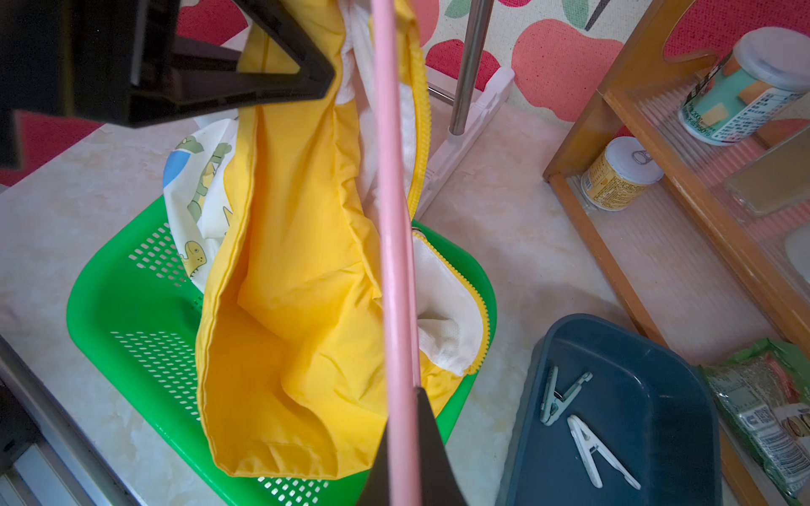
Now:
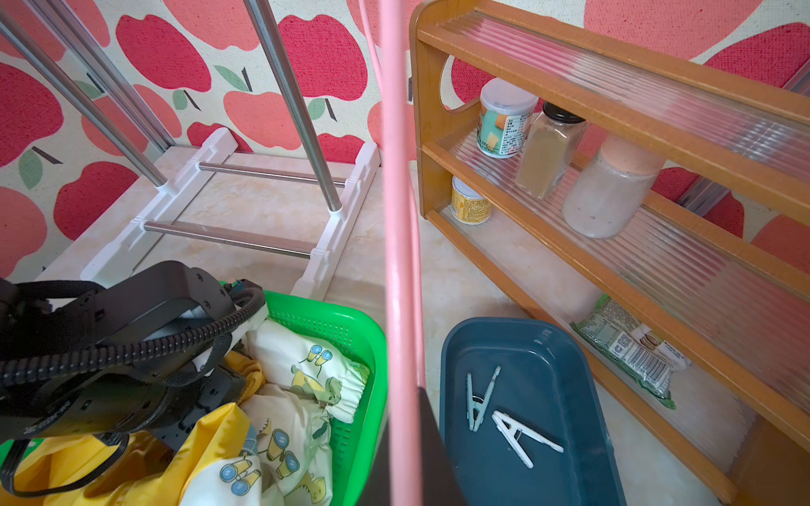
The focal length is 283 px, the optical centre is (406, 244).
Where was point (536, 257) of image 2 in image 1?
[666, 275]
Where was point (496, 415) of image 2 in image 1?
[575, 420]
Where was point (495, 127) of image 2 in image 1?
[734, 98]
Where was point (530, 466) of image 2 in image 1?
[598, 485]
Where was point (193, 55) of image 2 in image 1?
out of view
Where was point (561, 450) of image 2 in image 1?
[636, 487]
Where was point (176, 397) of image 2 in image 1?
moved
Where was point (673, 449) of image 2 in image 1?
out of view
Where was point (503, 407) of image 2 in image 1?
[584, 416]
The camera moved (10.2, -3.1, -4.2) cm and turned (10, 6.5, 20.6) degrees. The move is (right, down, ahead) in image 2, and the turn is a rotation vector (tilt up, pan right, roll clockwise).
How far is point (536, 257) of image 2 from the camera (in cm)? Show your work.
Same point in image 1: (666, 275)
Lens distortion: small
Without the rotation = (666, 275) rotated by (-10, -6.5, -20.6) degrees = (617, 238)
Disparity in x = 617 - 536 = 81 px
Pixels from centre = 617 - 406 = 211 px
Depth = (focal length * move right - pixels from centre * move ahead) / disparity = (283 * 10.2 - 211 * (-4.2)) / 81 = (2886.6 - (-886.2)) / 81 = 3772.8 / 81 = 46.6 cm
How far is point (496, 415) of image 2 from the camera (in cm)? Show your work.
Same point in image 1: (575, 420)
Lens distortion: small, but non-square pixels can throw off triangulation
Estimated depth: about 34.4 cm
